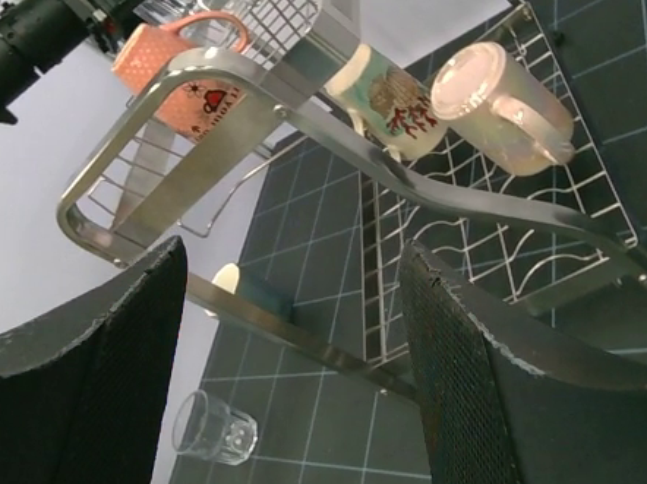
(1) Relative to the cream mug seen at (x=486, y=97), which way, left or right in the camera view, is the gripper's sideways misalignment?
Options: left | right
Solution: left
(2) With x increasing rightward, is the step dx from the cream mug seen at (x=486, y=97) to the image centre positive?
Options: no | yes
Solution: no
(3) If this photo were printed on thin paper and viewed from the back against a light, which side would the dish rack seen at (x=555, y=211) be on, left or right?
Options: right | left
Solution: left
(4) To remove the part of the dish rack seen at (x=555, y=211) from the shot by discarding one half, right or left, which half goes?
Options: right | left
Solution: right
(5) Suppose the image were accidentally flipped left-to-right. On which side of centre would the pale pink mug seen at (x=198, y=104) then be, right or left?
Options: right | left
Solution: right
